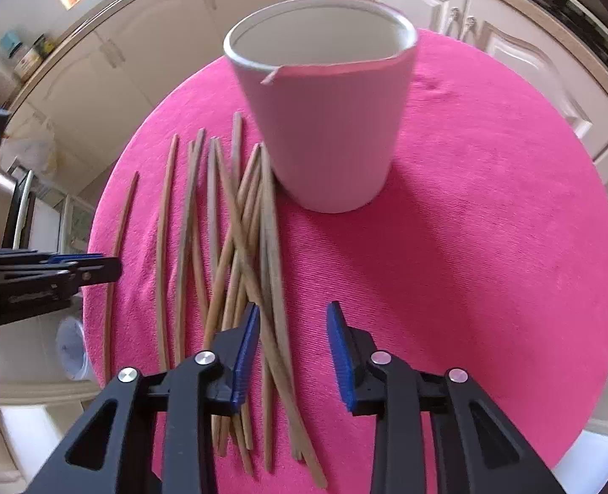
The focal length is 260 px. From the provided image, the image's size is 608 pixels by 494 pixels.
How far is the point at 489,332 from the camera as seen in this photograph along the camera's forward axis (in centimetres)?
13.0

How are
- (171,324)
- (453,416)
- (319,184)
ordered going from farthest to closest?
(171,324) → (319,184) → (453,416)

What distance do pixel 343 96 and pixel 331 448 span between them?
0.594 feet

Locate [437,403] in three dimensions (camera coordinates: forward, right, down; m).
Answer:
(0.065, 0.044, 0.050)

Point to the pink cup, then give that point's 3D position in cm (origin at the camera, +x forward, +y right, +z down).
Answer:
(325,123), at (9.3, 0.9, -4.8)

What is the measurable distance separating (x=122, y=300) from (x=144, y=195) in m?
0.09

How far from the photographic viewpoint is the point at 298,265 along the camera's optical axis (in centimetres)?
15.8

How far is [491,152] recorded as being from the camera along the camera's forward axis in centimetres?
16.4

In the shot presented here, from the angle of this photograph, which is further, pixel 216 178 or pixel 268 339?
pixel 216 178

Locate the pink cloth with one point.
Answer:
[461,245]

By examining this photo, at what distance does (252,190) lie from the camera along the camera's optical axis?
0.567 feet

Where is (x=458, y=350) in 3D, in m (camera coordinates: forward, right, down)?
(0.131, 0.095, 0.064)

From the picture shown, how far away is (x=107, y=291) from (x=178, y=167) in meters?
0.12

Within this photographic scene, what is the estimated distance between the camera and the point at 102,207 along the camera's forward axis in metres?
0.20

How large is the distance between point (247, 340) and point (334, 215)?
0.330 feet

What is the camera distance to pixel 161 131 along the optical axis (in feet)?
0.69

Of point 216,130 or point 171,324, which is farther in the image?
point 216,130

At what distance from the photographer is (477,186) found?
158 millimetres

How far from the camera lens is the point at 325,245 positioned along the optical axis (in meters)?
0.16
